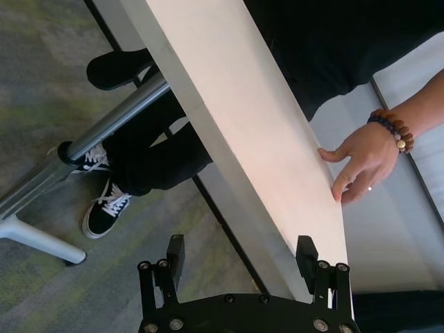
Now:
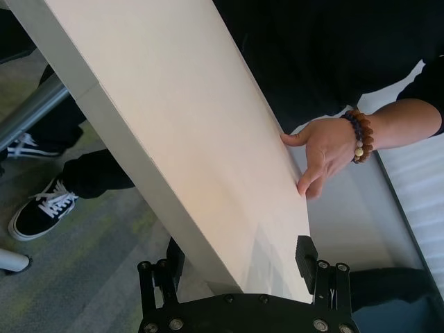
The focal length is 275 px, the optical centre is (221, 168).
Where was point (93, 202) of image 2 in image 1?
[139, 207]
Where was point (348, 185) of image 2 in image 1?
[385, 201]
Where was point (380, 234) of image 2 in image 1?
[420, 254]
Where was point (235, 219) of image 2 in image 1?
[287, 205]
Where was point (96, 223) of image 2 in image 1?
[139, 226]
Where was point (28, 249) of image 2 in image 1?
[84, 244]
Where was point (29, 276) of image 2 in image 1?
[84, 269]
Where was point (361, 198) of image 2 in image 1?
[399, 214]
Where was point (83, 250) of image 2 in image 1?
[128, 250]
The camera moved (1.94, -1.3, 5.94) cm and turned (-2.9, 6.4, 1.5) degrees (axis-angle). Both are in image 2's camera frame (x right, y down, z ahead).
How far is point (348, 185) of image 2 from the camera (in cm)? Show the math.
In image 1: (385, 201)
Lens distortion: small
Without the rotation = (385, 201) rotated by (2.9, -6.4, -1.5) degrees = (346, 182)
Parallax in y = 182 - 185 = -3 px, too small to triangulate
Estimated depth ≈ 129.5 cm
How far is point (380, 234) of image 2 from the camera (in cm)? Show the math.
In image 1: (420, 254)
Lens distortion: small
Without the rotation = (420, 254) rotated by (2.9, -6.4, -1.5) degrees = (376, 229)
Parallax in y = 229 - 234 = -5 px, too small to triangulate
Estimated depth ≈ 135.0 cm
